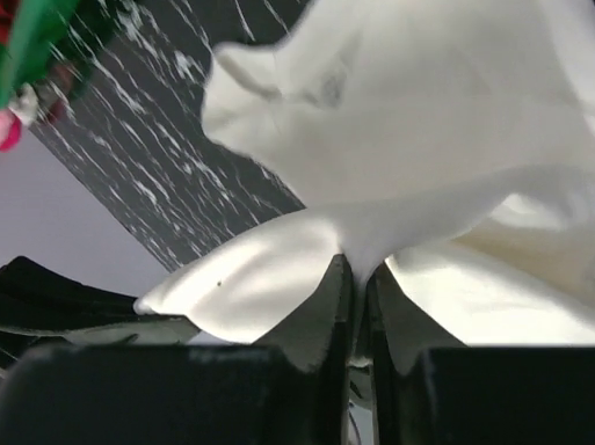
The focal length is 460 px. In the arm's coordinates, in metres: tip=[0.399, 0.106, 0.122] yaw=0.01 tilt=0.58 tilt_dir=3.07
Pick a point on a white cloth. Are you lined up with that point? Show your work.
White cloth: at (457, 106)
Where the gripper would land: (490, 98)
Offset right in the picture: about -0.015 m
Offset up in the picture: about -0.011 m
Picture right, in the arm's axes = (cos(yaw), sin(yaw)) = (cos(0.01), sin(0.01)) = (1.000, 0.010)
Picture up, in the arm's axes = (-sin(yaw), cos(yaw)) = (-0.010, 1.000)
Move = offset right * picture right + offset up * picture up = -0.015 * (1.000, 0.010) + (-0.011) * (-0.010, 1.000) = (-0.015, -0.011) m
New position = tip + move = (0.399, 0.106) + (-0.015, -0.011) = (0.384, 0.095) m
Length of the move = sqrt((-0.015)^2 + (-0.011)^2) = 0.019 m
Lined up (within 0.02 m)? 0.019 < 0.02, so yes
